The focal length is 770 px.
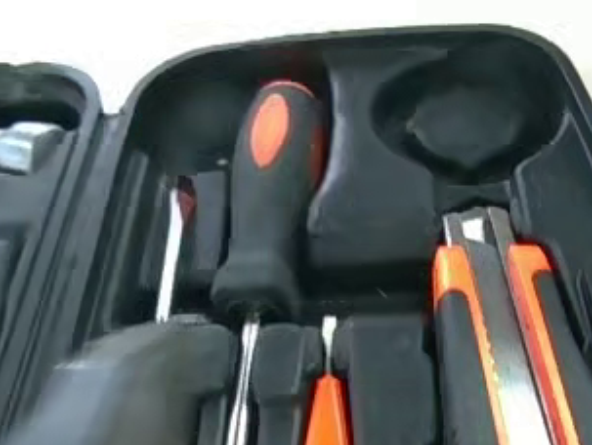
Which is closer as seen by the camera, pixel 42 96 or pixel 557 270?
pixel 557 270

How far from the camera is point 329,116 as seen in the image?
0.798 ft

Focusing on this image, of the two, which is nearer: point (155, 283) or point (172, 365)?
point (172, 365)

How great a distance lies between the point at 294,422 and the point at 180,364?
0.080m

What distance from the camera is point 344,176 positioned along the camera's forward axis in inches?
8.48

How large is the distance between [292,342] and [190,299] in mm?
35

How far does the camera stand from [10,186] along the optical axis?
0.760 feet

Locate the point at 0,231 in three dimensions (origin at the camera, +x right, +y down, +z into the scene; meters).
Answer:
(-0.080, 0.003, 0.218)

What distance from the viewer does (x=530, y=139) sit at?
228mm

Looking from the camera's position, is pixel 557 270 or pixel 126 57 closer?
pixel 557 270

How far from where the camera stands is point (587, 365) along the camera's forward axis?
0.164 m

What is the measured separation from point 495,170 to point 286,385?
0.304 feet

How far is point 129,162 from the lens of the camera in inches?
9.23

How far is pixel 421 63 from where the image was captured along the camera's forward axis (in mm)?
248

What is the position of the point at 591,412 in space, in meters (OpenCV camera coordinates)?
(0.061, 0.039, 0.153)

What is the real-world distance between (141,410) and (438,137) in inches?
6.73

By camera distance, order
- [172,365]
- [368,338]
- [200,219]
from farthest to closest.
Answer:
[200,219], [368,338], [172,365]

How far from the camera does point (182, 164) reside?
0.793 ft

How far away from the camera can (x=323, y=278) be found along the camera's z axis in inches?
7.96

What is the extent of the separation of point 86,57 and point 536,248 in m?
0.203

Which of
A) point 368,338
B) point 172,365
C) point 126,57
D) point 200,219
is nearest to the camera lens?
point 172,365

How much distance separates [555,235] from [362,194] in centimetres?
5.2

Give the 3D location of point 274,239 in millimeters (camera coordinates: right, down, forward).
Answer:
(-5, 5, 204)
